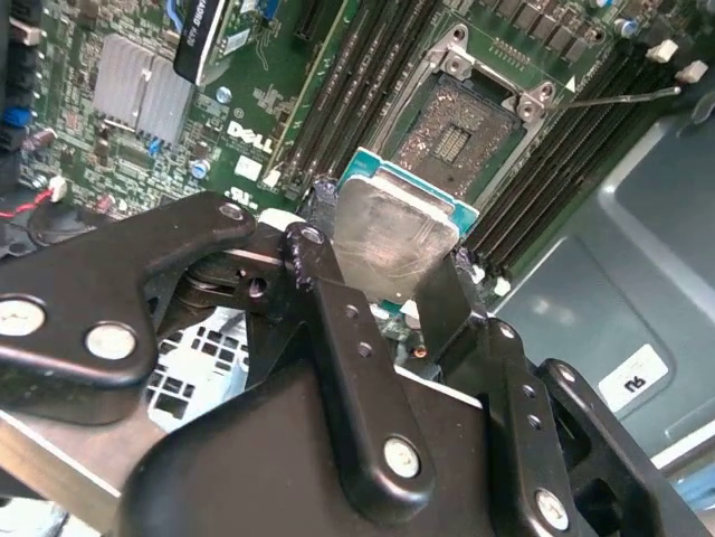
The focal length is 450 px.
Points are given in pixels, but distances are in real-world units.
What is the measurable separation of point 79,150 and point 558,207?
0.283 m

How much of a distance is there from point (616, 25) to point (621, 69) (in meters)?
0.022

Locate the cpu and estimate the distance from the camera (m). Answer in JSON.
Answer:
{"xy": [391, 229], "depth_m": 0.143}

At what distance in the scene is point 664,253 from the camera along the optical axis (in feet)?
0.677

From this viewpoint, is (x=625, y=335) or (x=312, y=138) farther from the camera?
(x=312, y=138)

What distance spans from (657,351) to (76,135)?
1.026 ft

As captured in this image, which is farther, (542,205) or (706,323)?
(542,205)

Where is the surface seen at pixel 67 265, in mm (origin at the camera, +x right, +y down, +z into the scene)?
(-44, 0, 67)

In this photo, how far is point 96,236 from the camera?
0.076 m

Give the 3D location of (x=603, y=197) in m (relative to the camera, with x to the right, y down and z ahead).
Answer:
(0.145, -0.040, 0.256)

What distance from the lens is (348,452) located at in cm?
6.2

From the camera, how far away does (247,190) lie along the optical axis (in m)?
0.265

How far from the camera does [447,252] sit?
0.148 m

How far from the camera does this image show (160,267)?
78mm

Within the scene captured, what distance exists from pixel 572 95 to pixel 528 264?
0.106 m

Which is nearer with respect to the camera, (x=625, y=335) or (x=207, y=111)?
(x=625, y=335)

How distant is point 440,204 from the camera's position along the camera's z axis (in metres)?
0.141

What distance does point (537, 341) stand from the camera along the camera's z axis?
10.11 inches
